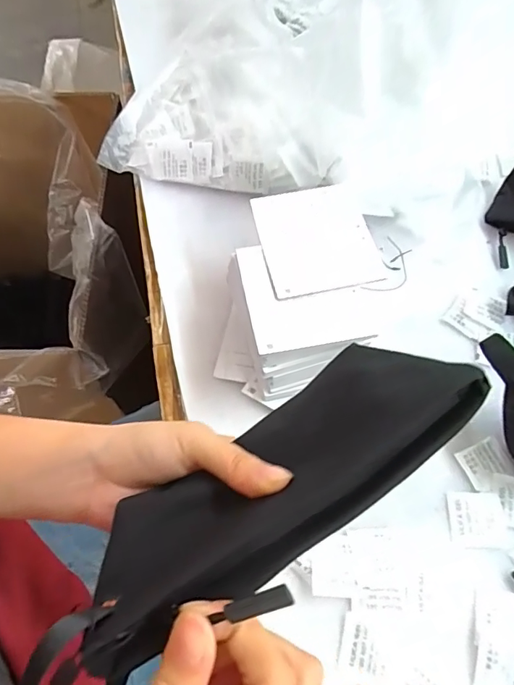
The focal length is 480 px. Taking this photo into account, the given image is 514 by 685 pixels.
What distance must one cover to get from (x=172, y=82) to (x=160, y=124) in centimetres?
6.3

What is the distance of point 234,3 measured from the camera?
0.602 m

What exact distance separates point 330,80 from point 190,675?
466 millimetres

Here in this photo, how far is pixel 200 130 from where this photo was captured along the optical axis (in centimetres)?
51.0

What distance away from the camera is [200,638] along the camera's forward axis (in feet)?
0.531

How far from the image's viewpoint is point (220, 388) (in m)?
0.415

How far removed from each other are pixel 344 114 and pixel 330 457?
375 millimetres

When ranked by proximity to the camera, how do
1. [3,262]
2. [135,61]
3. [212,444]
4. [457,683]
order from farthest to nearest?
1. [3,262]
2. [135,61]
3. [457,683]
4. [212,444]

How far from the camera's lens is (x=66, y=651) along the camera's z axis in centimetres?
17.4

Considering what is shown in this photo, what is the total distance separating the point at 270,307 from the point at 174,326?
12.1 centimetres

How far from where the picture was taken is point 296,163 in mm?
486

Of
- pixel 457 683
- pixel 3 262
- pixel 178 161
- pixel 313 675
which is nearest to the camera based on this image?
pixel 313 675

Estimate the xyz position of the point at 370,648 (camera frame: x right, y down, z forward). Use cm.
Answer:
(7.7, 20.9, 32.7)

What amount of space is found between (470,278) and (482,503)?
0.222 metres

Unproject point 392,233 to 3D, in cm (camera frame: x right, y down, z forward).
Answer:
(13.9, -11.2, 49.2)

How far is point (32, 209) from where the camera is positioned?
1020mm

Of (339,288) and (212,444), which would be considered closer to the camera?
(212,444)

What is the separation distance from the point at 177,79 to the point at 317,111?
178 mm

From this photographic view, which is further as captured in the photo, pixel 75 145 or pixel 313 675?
pixel 75 145

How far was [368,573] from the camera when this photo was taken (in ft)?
1.135

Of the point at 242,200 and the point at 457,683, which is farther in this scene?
the point at 242,200

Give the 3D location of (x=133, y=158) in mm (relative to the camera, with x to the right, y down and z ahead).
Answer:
(-137, -203, 530)

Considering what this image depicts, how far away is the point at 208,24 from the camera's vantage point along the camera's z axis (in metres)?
0.621
